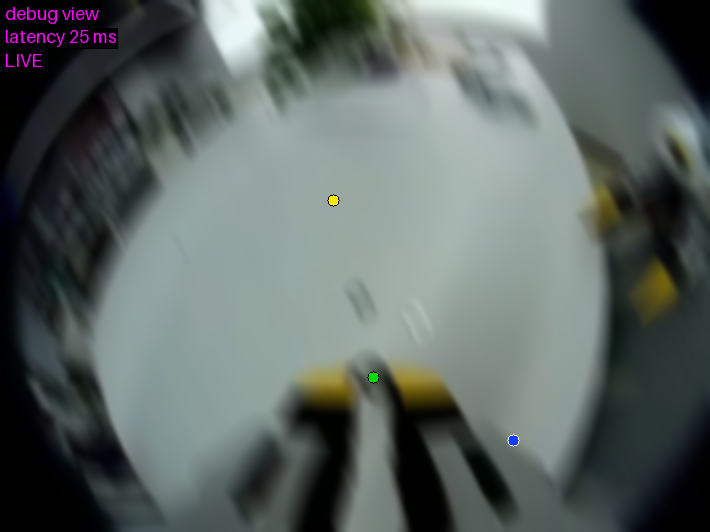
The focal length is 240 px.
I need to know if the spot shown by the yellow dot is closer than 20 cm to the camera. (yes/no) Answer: no
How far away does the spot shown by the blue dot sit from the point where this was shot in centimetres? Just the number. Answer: 12.6
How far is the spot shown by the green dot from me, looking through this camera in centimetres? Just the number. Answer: 12.6
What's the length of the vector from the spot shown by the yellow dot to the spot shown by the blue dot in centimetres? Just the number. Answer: 31.3
